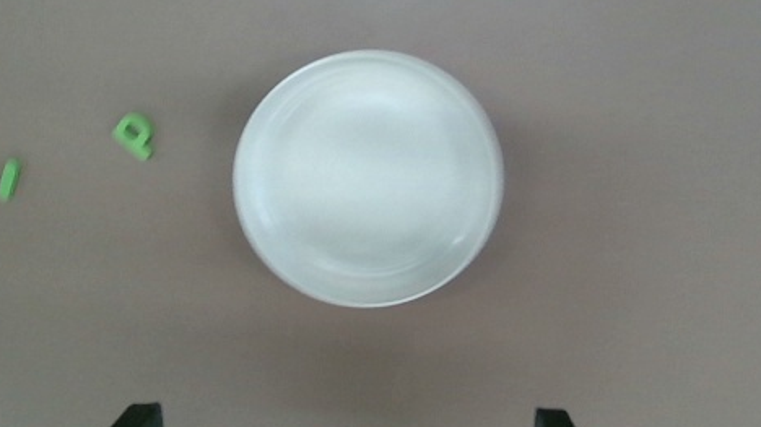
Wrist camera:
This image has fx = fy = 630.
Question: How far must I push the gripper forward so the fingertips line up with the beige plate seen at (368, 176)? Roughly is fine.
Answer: 0.33 m.

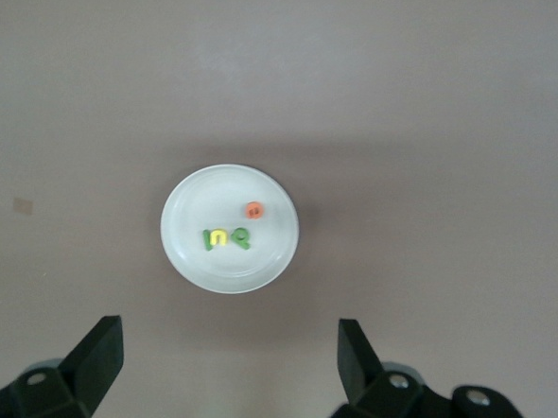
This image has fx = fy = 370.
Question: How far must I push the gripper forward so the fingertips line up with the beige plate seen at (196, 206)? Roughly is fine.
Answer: 0.38 m.

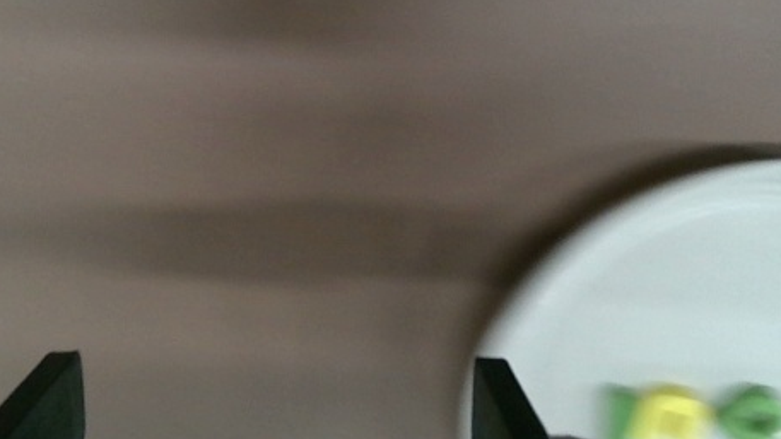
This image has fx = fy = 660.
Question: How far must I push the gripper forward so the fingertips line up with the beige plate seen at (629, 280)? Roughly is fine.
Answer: 0.07 m.

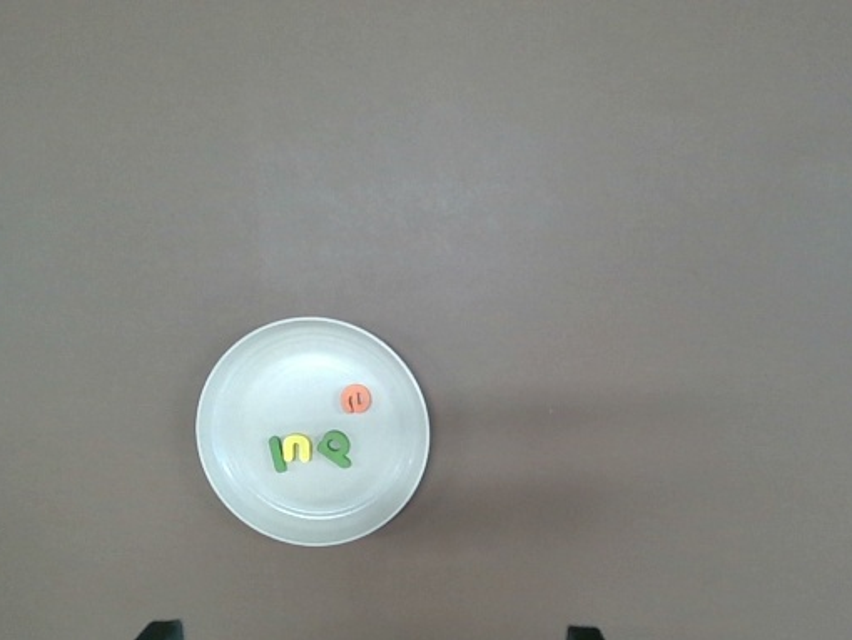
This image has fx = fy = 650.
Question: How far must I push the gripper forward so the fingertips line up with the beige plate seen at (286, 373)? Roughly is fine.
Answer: 0.41 m.

